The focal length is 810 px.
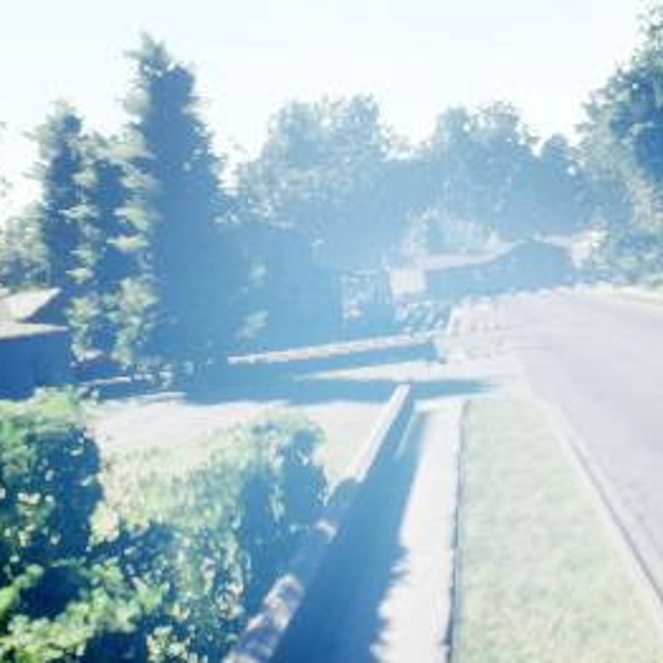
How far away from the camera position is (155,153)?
1410 inches

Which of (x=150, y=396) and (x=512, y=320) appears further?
(x=512, y=320)

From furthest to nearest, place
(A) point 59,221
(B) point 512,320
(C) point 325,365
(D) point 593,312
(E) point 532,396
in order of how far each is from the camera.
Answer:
(A) point 59,221, (B) point 512,320, (D) point 593,312, (C) point 325,365, (E) point 532,396

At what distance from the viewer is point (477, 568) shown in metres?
10.2

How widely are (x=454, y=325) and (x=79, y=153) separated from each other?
43.7m

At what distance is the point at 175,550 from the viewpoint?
717 centimetres

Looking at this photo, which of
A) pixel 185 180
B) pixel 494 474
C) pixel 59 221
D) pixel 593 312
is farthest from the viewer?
pixel 59 221

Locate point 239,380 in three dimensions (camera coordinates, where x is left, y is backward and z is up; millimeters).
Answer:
(4028, -37929, -1914)

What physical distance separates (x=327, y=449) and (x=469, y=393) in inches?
247

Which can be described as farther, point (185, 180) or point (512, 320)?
point (512, 320)

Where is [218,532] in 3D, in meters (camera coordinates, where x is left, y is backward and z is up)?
(1.03, -8.26, -1.81)

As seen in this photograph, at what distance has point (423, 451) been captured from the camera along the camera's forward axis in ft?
56.1

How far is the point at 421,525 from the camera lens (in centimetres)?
1228

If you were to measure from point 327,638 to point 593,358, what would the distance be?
21390 millimetres

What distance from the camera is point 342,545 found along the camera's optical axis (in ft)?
35.3

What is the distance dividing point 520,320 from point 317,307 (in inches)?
589

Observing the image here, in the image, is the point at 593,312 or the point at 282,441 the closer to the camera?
the point at 282,441

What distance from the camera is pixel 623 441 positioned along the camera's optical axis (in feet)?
51.7

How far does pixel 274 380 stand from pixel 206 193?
9011mm

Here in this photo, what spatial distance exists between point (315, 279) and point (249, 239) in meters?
11.4

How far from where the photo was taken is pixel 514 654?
26.1ft

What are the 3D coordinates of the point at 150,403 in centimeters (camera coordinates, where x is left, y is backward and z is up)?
(719, -3450, -260)

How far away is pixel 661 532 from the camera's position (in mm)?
10691
